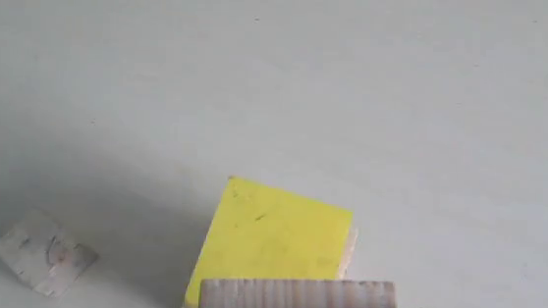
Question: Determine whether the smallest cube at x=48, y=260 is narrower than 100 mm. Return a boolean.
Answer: True

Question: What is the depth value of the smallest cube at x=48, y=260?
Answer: 309 mm.

